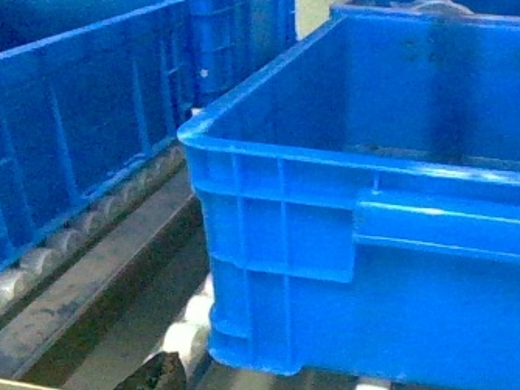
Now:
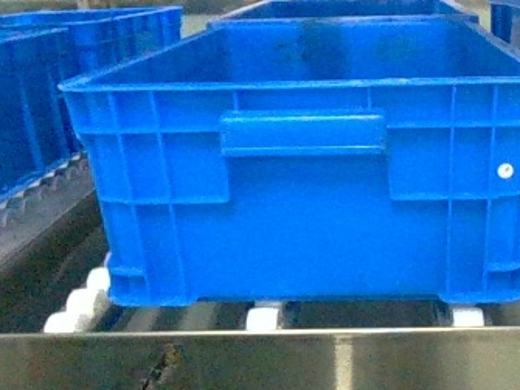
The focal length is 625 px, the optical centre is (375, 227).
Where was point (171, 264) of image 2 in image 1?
[278, 331]
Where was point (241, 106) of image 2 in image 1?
[381, 186]
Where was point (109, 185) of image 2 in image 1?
[222, 246]
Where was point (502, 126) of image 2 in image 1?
out of view
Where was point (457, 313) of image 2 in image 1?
out of view
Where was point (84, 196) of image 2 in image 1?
[188, 199]
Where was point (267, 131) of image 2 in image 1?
[410, 222]
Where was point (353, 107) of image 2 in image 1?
[514, 205]
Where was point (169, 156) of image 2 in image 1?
[292, 226]
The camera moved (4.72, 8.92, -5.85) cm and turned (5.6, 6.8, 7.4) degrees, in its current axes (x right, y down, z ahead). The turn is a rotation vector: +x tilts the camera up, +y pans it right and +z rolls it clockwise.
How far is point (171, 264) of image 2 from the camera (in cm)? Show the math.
Match in image 1: (278, 331)
Lens distortion: small
Without the rotation = (278, 331) rotated by (-5.6, -6.8, -7.4) degrees = (216, 416)
Shift in y = 416 - 264 = 152 px
Pixels from centre = 416 - 227 = 189 px
Depth = (focal length * move down - pixels from centre * move ahead) / shift = (625 * 8.92 - 189 * (-5.85)) / 152 = (5575 - (-1105.65)) / 152 = 6680.65 / 152 = 44.0 cm
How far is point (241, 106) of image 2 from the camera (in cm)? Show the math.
Match in image 1: (381, 186)
Lens distortion: small
Without the rotation = (381, 186) rotated by (-5.6, -6.8, -7.4) degrees = (305, 251)
Shift in y = 251 - 106 = 145 px
Pixels from centre = 251 - 227 = 24 px
Depth = (focal length * move down - pixels from centre * move ahead) / shift = (625 * 8.92 - 24 * (-5.85)) / 145 = (5575 - (-140.4)) / 145 = 5715.4 / 145 = 39.4 cm
